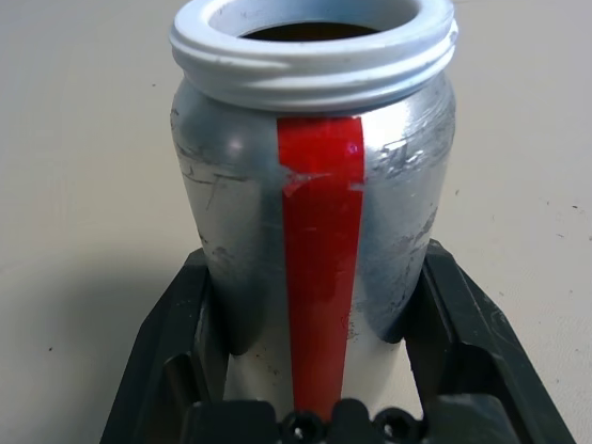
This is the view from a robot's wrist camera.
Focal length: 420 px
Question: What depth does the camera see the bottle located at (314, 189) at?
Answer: 0.062 m

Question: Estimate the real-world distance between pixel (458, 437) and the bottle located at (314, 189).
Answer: 0.040 m

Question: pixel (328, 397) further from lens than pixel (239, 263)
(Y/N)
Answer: Y

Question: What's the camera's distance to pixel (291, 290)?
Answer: 0.076 m

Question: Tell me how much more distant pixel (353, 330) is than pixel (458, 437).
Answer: 0.028 m

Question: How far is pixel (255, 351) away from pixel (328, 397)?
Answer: 0.021 m

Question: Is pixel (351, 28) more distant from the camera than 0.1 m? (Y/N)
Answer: N

